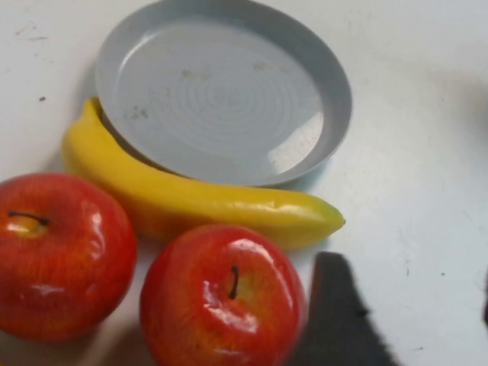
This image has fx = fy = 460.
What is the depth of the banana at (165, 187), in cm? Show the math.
Physical size ≈ 15.6 cm
Edge pixels: (62, 141), (300, 248)
Size in the image = sqrt((300 - 62)^2 + (248 - 141)^2) = 261 px
Depth = focal length * physical size / size in the image = 460 * 15.6 / 261 = 27.5 cm
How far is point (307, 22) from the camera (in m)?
0.398
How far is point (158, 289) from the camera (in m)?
0.196
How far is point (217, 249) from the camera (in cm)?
20.3
